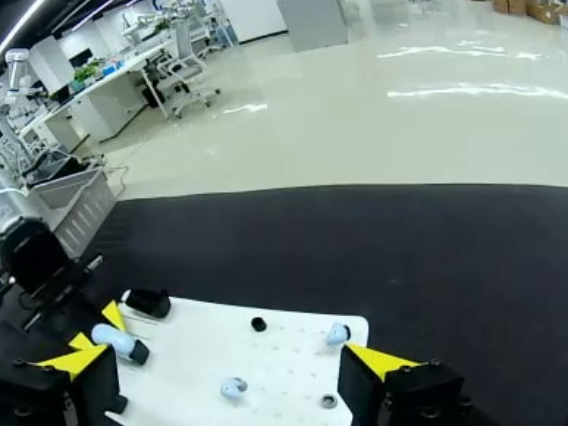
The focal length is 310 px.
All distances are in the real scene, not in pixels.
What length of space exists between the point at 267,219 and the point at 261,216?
1.1 centimetres

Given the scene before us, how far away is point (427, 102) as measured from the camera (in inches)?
75.70

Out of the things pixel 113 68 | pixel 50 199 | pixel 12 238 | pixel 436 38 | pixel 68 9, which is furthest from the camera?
pixel 68 9

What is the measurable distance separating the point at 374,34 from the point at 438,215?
3.975 m

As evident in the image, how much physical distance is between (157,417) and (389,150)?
1682mm

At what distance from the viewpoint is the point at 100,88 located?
3.226 meters

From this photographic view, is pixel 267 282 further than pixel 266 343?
Yes

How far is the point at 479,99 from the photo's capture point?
1.803 meters

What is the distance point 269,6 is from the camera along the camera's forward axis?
13.649 feet

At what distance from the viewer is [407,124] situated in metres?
1.796

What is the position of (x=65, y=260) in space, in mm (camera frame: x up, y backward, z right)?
(-50, -285, -245)

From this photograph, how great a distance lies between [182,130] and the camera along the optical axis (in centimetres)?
279.3

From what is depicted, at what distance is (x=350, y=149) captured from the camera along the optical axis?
1.770m

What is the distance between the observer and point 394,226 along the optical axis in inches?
13.04

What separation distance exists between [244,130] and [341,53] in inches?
66.29

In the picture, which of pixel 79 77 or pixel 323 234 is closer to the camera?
pixel 323 234

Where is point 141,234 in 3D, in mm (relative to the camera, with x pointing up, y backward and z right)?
(-31, -448, -220)
